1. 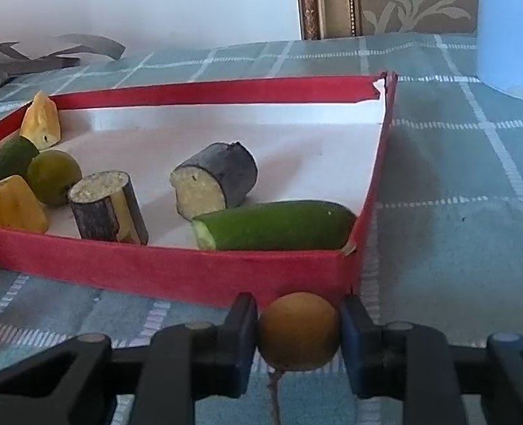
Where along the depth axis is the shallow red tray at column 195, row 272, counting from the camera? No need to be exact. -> 7 inches
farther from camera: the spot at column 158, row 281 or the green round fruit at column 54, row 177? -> the green round fruit at column 54, row 177
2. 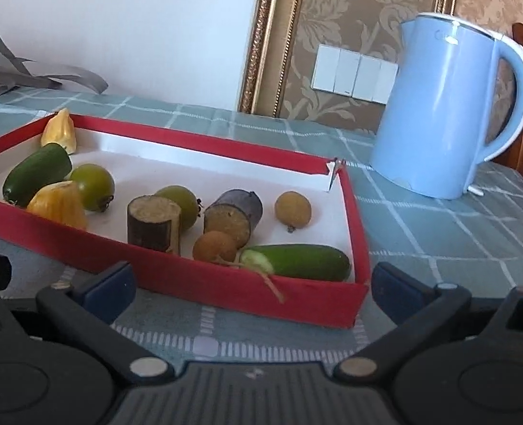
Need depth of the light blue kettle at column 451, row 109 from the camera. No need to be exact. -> 15 inches
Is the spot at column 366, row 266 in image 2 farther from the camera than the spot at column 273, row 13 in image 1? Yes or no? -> no
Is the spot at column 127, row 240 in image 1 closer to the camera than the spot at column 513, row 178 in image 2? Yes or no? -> yes
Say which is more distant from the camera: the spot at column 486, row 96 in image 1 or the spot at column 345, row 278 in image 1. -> the spot at column 486, row 96 in image 1
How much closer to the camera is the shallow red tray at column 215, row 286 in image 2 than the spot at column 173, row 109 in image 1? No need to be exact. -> 7 inches
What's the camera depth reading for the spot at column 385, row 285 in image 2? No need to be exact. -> 5 inches
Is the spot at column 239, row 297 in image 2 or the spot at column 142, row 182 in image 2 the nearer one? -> the spot at column 239, row 297 in image 2
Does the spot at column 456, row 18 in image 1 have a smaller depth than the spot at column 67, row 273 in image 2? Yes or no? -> no
